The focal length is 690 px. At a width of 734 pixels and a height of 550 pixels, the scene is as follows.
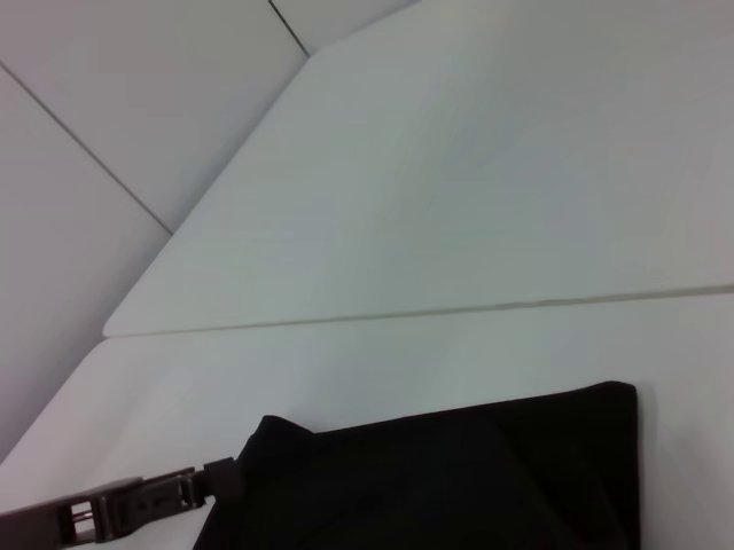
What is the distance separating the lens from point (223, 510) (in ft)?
1.480

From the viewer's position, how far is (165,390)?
0.633 meters

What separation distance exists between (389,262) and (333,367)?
105mm

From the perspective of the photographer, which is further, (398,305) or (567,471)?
(398,305)

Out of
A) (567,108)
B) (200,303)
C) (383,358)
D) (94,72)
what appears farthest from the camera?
(94,72)

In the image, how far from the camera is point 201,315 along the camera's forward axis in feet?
2.295

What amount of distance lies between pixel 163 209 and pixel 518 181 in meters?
0.564

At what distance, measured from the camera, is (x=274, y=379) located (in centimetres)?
54.2

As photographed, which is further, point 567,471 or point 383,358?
point 383,358

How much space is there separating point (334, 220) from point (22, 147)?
40.1cm

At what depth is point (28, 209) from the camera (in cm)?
81.6

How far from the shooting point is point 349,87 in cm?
92.7

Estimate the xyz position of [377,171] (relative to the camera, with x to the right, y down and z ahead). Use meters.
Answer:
(0.004, -0.107, 0.700)

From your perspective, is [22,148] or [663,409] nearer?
[663,409]

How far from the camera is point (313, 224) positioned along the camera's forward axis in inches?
27.49

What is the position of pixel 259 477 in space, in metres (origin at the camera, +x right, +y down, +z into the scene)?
(-0.074, 0.129, 0.450)

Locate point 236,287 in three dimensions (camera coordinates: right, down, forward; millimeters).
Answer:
(-138, 10, 698)

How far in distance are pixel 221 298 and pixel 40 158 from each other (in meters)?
0.314

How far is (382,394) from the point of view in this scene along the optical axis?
0.455 meters

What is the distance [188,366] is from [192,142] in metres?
0.436

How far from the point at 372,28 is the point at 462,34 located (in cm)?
27.1

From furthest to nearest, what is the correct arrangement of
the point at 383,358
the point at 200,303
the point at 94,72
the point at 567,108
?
1. the point at 94,72
2. the point at 200,303
3. the point at 567,108
4. the point at 383,358

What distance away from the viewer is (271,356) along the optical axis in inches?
22.35
